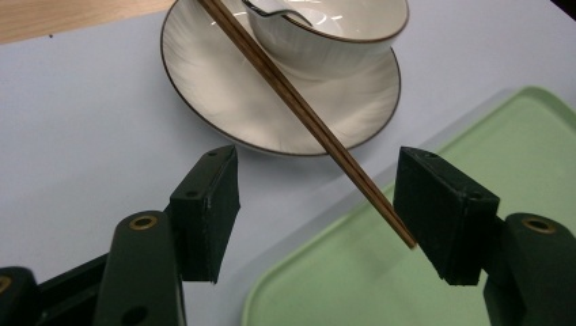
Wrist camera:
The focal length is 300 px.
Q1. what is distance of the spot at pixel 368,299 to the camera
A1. I'd estimate 182 mm.

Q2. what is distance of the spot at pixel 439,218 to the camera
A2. I'd estimate 79 mm.

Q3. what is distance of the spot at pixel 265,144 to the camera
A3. I'd estimate 202 mm.

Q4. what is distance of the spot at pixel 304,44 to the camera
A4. I'd estimate 180 mm.

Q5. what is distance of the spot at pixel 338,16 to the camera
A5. I'd estimate 245 mm.

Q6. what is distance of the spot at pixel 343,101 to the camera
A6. I'd estimate 244 mm.

